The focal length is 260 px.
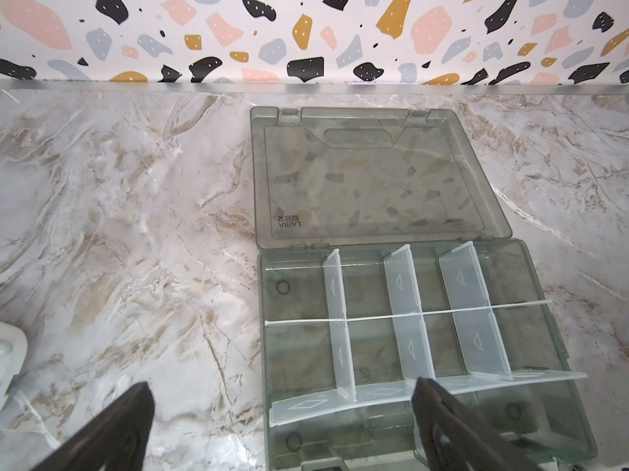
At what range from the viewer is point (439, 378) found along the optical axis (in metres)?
0.288

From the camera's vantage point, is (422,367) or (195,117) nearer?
(422,367)

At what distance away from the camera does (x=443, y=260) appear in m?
0.339

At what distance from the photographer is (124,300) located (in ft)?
0.856

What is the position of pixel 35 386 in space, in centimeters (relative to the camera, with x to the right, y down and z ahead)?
(-26.6, 13.4, 22.0)

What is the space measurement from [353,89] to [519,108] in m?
0.268

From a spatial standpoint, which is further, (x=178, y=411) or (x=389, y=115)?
(x=389, y=115)

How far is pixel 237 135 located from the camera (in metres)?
0.355

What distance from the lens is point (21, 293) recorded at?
242mm

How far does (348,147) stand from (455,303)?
0.745ft

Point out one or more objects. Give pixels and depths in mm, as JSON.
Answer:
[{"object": "containers", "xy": [369, 354], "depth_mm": 295}]

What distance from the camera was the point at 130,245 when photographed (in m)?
0.280

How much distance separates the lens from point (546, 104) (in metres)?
0.483

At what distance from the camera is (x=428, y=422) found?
3.43 inches

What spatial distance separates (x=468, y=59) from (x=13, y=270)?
662mm

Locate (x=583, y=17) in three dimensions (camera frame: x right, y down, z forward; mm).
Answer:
(373, -287, 432)

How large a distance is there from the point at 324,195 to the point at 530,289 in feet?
0.809

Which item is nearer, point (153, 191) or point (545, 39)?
point (153, 191)
